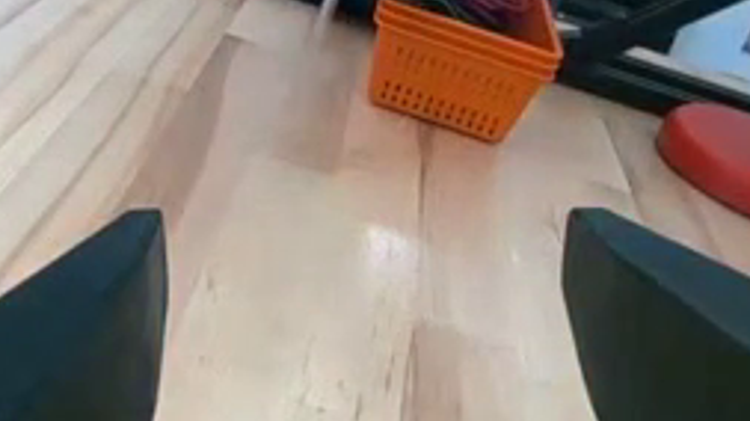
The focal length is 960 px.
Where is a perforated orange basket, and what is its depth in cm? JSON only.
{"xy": [460, 72], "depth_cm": 58.0}
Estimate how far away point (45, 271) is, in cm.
8.7
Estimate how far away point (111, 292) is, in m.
0.082
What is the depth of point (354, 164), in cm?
52.3
